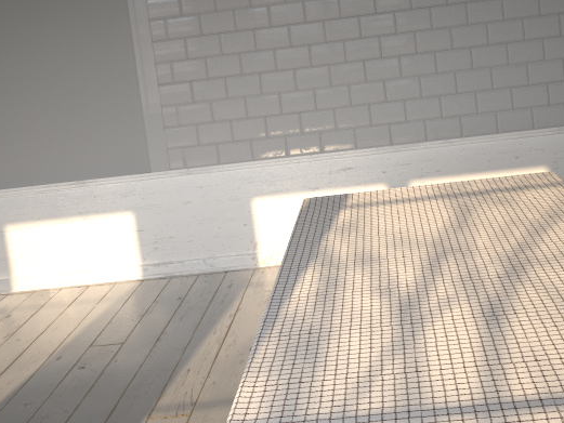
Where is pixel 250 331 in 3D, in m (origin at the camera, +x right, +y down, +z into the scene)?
(-0.14, 0.53, 4.36)

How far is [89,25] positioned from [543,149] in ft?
8.45

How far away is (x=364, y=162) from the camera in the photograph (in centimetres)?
524

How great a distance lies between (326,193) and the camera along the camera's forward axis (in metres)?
5.30

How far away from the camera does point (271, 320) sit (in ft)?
6.42

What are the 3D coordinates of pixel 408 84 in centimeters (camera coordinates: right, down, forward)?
(68, -68, 510)

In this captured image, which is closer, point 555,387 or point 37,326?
point 555,387

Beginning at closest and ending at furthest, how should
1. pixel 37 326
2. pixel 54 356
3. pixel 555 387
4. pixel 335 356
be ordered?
pixel 555 387 → pixel 335 356 → pixel 54 356 → pixel 37 326

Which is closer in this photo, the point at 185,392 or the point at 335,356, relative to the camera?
the point at 335,356

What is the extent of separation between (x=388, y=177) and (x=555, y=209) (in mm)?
2713

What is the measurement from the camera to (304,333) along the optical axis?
6.10 feet

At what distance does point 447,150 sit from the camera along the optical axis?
17.0ft

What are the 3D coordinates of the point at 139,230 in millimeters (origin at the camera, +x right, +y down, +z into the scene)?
(-803, 105, 5452)

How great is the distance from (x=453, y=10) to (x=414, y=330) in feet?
11.5

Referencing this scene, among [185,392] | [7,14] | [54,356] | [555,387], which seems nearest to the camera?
[555,387]

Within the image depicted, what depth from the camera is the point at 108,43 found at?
5.24 metres

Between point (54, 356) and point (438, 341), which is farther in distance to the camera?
point (54, 356)

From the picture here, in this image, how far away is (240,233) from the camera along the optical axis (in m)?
5.40

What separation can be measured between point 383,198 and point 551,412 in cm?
160

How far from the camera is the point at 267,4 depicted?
201 inches

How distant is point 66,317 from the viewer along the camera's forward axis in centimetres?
495

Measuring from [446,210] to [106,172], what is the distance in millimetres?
3070

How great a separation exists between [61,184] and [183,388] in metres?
2.00
